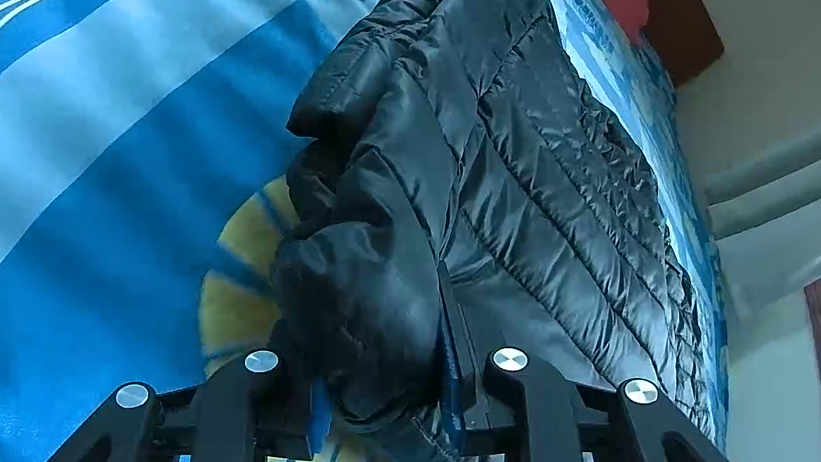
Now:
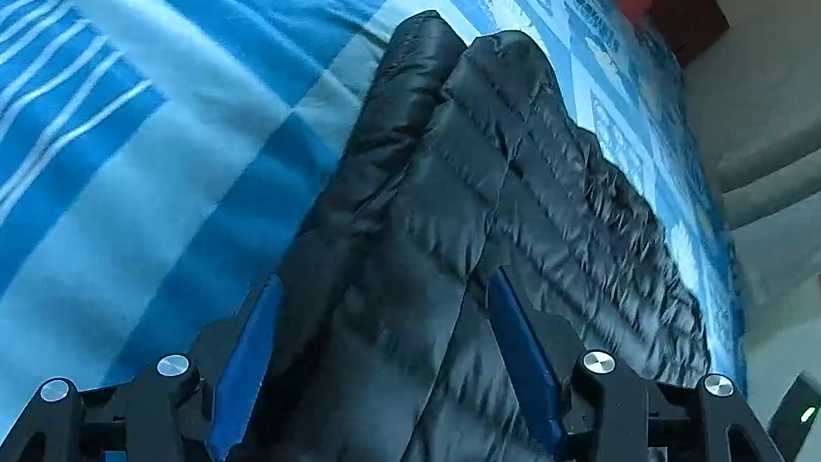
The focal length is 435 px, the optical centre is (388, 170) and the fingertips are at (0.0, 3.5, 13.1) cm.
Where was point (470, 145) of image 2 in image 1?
[471, 37]
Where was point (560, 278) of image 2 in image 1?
[547, 193]
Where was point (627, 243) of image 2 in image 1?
[619, 172]
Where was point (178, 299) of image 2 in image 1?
[169, 130]
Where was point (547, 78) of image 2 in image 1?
[547, 13]
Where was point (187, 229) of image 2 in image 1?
[188, 67]
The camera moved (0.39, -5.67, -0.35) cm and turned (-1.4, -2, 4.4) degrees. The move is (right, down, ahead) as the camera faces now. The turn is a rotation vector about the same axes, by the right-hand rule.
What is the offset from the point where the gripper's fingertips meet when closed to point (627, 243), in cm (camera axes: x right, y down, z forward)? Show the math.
Same point in image 1: (619, 172)
Lens distortion: too large to triangulate
Depth ≈ 26.7 cm
Right of the camera ≈ 16.7 cm
Down from the camera ≈ 5.1 cm
From the fingertips = (right, down, depth) − fingertips = (16.7, 5.1, 26.7) − (0.0, 3.5, 13.1) = (16.7, 1.6, 13.6) cm
Between the fingers? no
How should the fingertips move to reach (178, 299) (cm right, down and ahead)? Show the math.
Same point in image 1: (169, 130)
Lens distortion: too large to triangulate
Depth ≈ 13.2 cm
Right of the camera ≈ -7.2 cm
Down from the camera ≈ 4.4 cm
From the fingertips = (right, down, depth) − fingertips = (-7.2, 4.4, 13.2) − (0.0, 3.5, 13.1) = (-7.2, 0.9, 0.1) cm
Between the fingers? no
